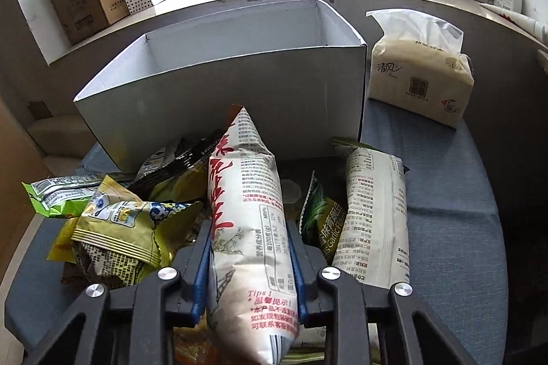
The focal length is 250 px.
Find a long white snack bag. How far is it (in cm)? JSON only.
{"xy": [252, 297], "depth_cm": 7.2}
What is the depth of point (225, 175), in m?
0.119
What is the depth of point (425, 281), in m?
0.139
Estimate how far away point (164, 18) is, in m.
0.427
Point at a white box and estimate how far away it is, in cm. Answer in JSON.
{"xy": [287, 59], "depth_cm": 17.1}
